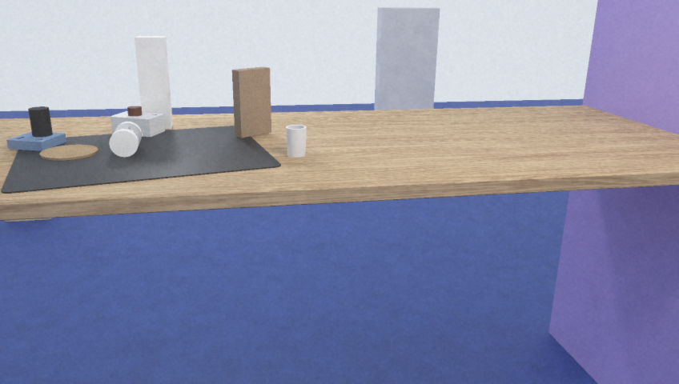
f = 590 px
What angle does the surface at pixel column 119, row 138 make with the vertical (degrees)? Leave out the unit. 0
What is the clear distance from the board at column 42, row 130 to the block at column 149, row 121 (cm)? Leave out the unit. 9.8
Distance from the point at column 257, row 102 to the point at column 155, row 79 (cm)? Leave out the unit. 23.4
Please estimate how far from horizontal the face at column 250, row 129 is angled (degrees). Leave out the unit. 90
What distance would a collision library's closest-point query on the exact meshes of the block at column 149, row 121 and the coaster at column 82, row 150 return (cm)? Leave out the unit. 11.0
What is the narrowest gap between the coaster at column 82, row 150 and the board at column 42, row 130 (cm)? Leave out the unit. 0.8
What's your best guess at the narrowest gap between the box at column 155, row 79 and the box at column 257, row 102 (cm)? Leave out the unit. 16.9
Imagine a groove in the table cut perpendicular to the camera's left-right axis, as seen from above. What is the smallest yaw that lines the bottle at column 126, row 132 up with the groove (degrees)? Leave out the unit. 13
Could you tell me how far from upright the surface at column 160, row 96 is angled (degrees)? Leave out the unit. 0
